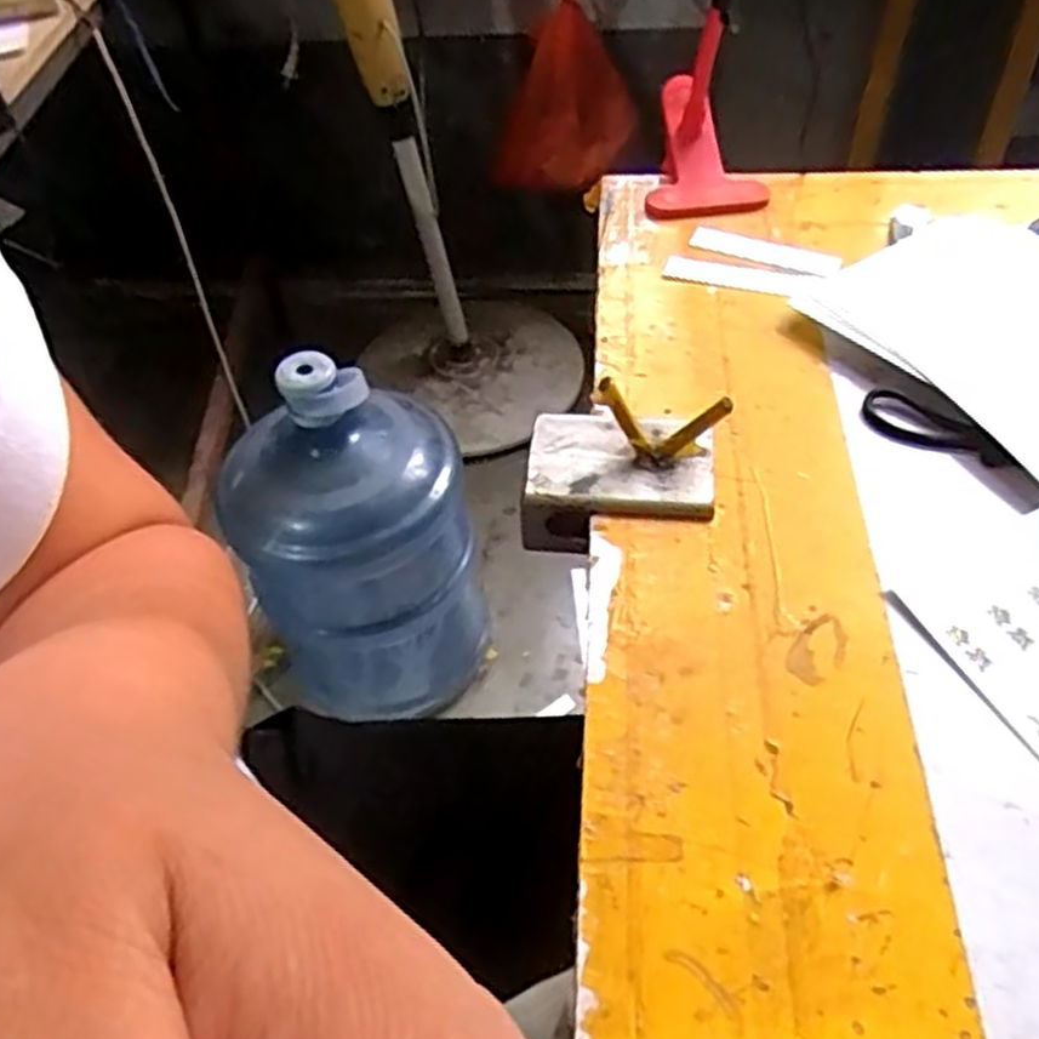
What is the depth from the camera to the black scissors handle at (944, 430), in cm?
40.7
